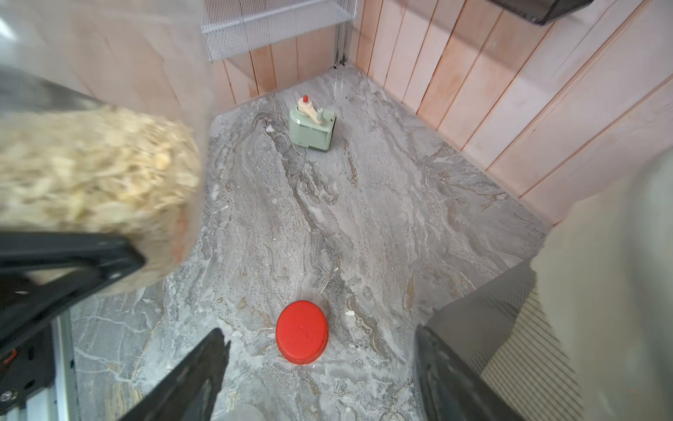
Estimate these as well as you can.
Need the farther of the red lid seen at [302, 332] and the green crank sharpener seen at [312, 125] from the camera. the green crank sharpener
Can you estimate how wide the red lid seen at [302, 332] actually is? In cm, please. about 6.6 cm
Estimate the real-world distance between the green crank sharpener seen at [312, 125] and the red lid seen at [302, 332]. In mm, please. about 322 mm
